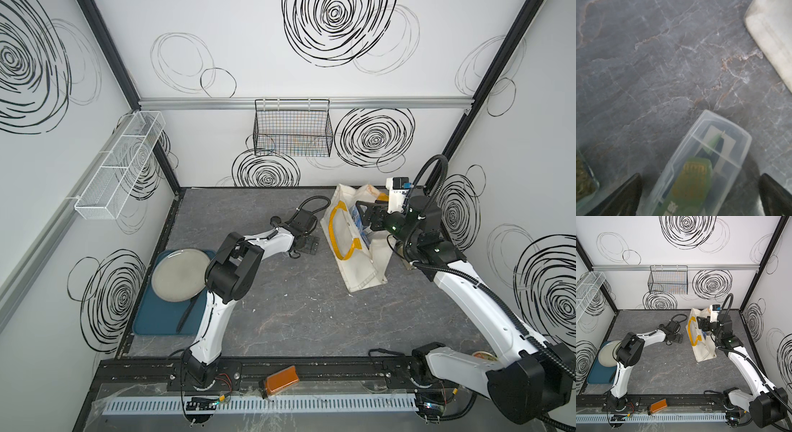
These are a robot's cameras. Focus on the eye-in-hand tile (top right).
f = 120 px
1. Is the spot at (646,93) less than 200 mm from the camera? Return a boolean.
True
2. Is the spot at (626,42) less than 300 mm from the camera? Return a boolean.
True
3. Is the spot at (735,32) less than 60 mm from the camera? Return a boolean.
False
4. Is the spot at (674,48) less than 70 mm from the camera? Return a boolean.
False
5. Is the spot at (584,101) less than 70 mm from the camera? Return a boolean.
False
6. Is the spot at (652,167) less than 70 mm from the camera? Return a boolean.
False
